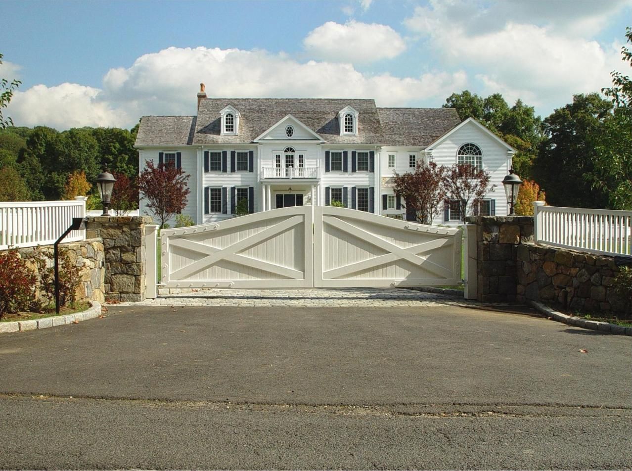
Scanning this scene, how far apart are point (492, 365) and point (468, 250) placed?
18.4 feet

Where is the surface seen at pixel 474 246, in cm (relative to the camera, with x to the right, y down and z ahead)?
(291, 20, 1147)

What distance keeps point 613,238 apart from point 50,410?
7938mm

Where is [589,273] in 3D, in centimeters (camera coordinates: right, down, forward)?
(408, 57, 927)

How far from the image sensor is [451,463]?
145 inches

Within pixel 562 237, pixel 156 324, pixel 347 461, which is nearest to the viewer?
pixel 347 461

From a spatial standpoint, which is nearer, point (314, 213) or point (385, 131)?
point (314, 213)

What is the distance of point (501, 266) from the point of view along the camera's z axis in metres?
11.3

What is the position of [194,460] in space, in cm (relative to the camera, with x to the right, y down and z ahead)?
(-73, 134, 371)

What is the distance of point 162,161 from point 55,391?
41.1 meters

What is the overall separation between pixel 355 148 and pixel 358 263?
33.3 meters

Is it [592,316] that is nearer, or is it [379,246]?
[592,316]

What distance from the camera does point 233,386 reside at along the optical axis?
5.29 meters

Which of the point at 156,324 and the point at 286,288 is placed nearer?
the point at 156,324

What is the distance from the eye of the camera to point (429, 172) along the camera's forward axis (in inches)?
1522

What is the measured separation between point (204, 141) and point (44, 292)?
35.7 m

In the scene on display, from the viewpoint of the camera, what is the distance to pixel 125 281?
36.3 ft

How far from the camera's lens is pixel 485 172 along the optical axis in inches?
1746

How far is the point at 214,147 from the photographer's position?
43.7 meters

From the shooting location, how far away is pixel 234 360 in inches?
249

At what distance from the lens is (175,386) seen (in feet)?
17.3

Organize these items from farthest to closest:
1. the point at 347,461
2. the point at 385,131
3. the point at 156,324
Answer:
1. the point at 385,131
2. the point at 156,324
3. the point at 347,461

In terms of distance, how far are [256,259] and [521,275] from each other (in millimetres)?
4801
